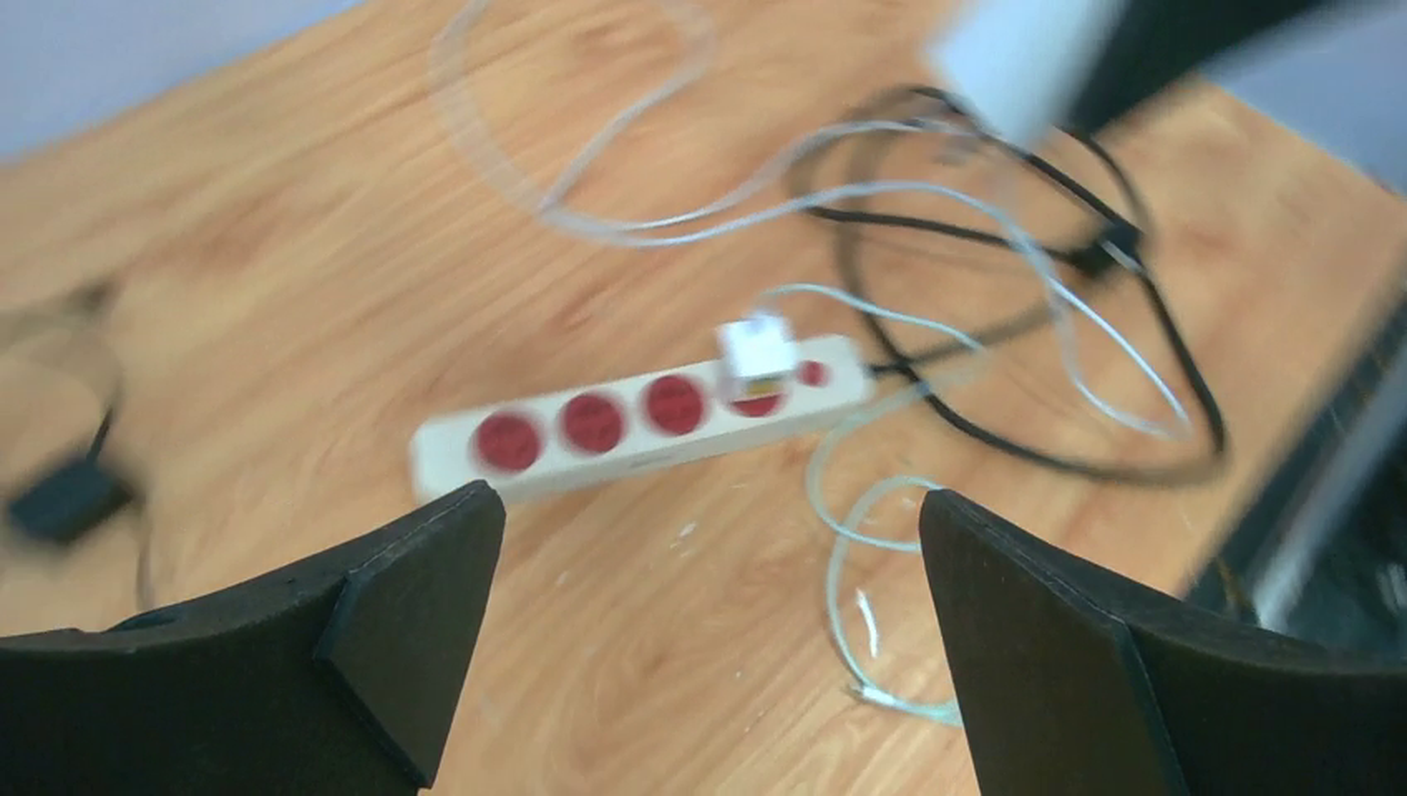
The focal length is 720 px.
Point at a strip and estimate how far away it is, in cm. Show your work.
Location: (632, 425)
Opposite edges: (411, 472), (871, 376)
Size in the image = sqrt((871 - 411)^2 + (472 - 376)^2) = 470 px
True size ≈ 25.3 cm
Distance from the camera = focal length * true size / size in the image = 720 * 25.3 / 470 = 38.8 cm
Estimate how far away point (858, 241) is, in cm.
48.9
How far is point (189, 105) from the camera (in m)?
0.51
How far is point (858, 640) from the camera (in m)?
0.37
